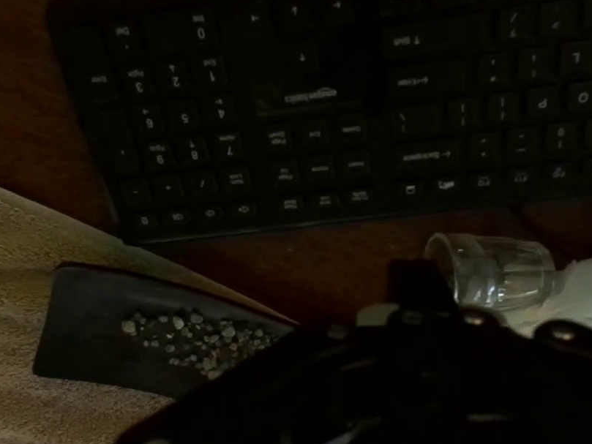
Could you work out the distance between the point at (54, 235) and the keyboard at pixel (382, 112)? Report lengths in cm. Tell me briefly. The point at (54, 235) and the keyboard at pixel (382, 112) sit about 21.4 cm from each other.
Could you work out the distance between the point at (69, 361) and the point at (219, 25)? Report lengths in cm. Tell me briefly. The point at (69, 361) and the point at (219, 25) sit about 23.8 cm from each other.
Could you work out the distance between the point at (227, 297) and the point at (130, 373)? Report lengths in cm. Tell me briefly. The point at (227, 297) and the point at (130, 373) sit about 9.3 cm from each other.
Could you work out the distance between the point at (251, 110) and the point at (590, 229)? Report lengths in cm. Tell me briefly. The point at (251, 110) and the point at (590, 229) sit about 21.0 cm from each other.
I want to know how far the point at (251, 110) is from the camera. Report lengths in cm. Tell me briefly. The point at (251, 110) is at a depth of 27.5 cm.
